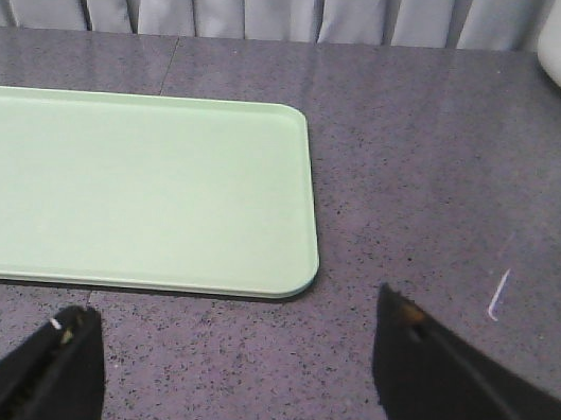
Give the lateral move that would center the gripper on the tray near (38, 185). That's 16.8 centimetres left.
What's the distance from my viewpoint to the tray near (38, 185)? That's 45.8 centimetres.
